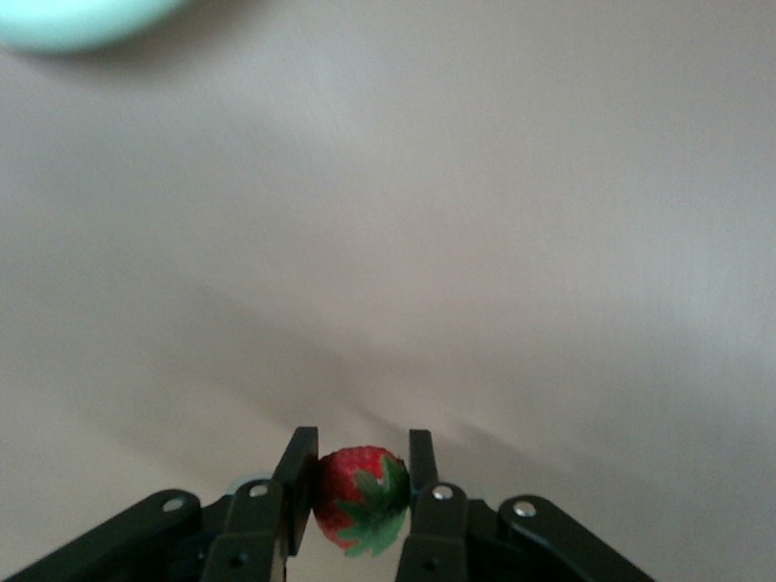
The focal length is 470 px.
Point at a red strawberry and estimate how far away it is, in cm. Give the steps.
Location: (358, 497)
Endpoints: (361, 446), (361, 553)
Size in pixels = 553 - 446 = 107 px
Real size ≈ 3.1 cm
Depth = focal length * real size / size in pixels = 470 * 3.1 / 107 = 13.6 cm
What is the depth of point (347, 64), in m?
0.180
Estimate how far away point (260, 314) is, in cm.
20.1
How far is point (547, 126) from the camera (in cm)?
17.3
